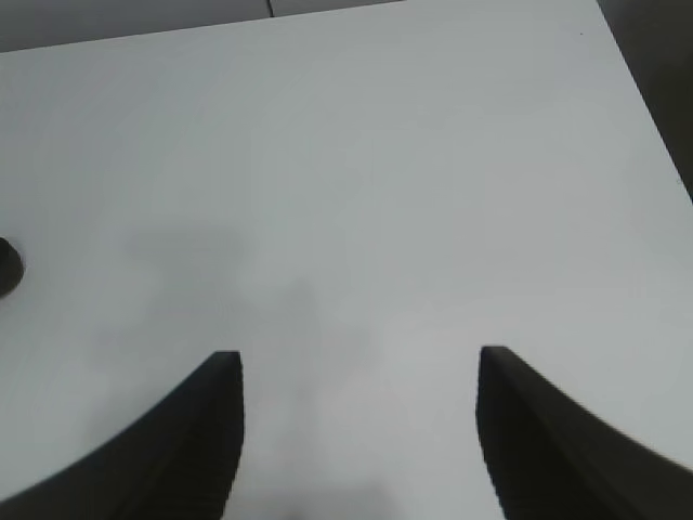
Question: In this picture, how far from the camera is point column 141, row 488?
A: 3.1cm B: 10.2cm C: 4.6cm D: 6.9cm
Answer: D

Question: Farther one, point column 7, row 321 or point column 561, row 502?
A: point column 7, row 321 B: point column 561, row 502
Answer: A

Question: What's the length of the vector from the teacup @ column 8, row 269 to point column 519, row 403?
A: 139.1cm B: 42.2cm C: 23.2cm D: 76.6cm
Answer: B

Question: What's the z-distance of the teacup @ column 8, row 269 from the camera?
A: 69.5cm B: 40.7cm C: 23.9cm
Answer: B

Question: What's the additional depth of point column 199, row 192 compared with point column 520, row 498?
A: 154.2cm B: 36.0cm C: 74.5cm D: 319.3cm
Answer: B

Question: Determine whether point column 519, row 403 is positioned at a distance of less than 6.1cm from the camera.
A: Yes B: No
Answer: B

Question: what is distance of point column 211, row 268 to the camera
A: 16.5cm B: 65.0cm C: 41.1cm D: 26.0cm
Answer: C

